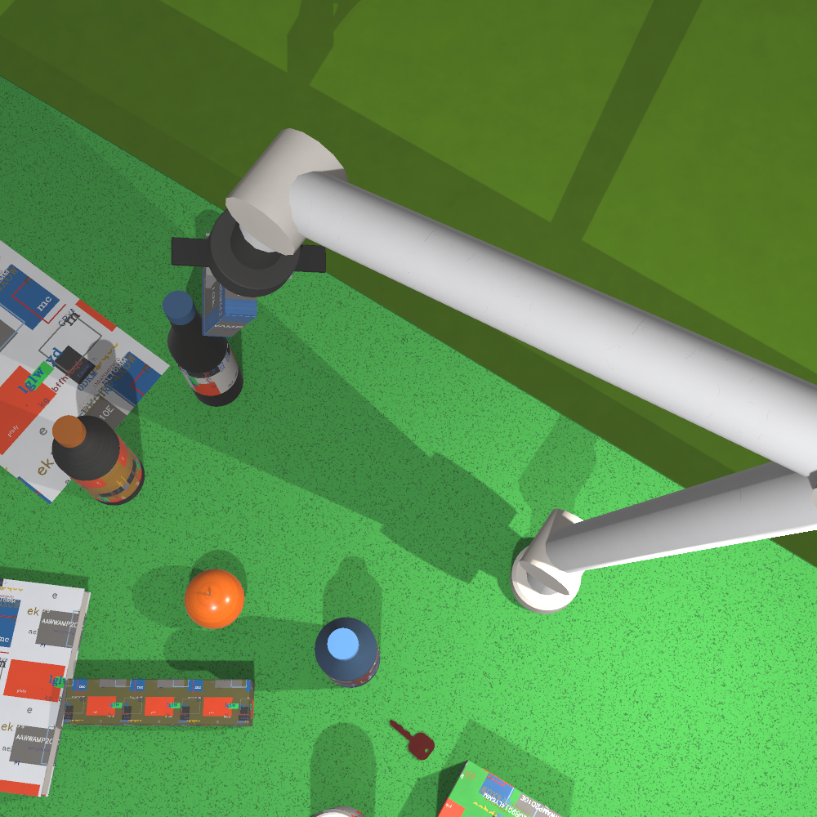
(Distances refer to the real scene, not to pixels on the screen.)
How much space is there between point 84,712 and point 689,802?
2.093 feet

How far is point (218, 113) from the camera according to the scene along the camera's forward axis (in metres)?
2.54

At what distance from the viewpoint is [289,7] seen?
2.62 metres

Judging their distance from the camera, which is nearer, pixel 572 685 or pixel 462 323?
pixel 572 685

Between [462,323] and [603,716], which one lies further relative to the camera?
[462,323]

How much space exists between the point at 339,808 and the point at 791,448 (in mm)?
689

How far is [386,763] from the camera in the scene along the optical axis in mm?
1195

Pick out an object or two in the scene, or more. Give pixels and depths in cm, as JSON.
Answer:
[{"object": "bottle", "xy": [96, 459], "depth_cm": 115.4}]

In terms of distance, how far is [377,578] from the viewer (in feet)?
4.12

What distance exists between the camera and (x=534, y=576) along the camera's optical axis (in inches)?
43.55

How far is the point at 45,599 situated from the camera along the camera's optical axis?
1227 mm

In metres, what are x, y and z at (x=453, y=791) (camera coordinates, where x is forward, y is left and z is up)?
(1.115, -0.045, -0.378)

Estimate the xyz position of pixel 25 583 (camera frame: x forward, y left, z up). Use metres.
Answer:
(1.233, 0.418, -0.191)

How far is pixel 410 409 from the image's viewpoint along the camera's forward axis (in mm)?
1317

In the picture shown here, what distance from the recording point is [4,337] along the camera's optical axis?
1.35 metres

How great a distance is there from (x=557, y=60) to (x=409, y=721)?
180.1cm

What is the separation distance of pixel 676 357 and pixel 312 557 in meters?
0.74

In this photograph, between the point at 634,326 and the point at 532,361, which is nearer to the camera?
the point at 634,326
